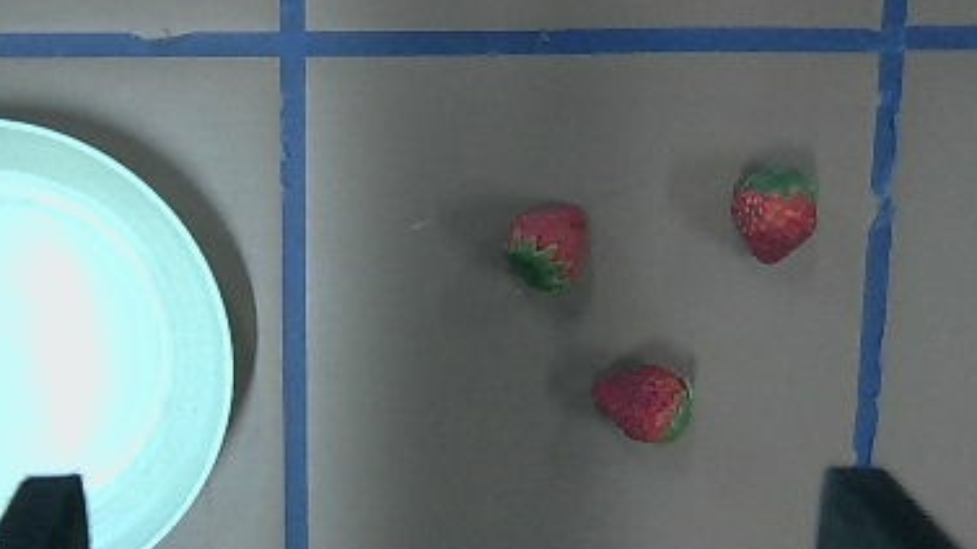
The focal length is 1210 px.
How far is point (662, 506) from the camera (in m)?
0.51
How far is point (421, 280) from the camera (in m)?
0.49
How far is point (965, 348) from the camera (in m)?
0.50
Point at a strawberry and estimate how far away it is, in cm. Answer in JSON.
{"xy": [776, 200], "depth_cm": 46.1}
